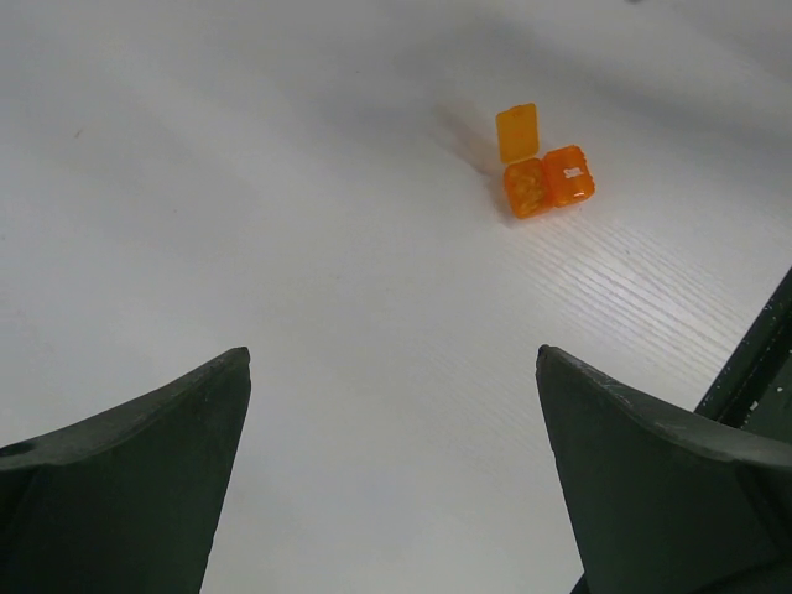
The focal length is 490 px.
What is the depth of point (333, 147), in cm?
38.5
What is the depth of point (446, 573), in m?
0.340
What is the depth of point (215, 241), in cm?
38.3
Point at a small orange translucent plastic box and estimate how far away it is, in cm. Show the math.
Position in the image: (557, 180)
Edge pixels: (525, 105), (555, 207)
Span in pixels = sqrt((555 - 525)^2 + (207 - 105)^2) = 106 px
True span: about 7.4 cm
Distance from the camera = focal length * true span / span in pixels = 490 * 7.4 / 106 = 34.2 cm
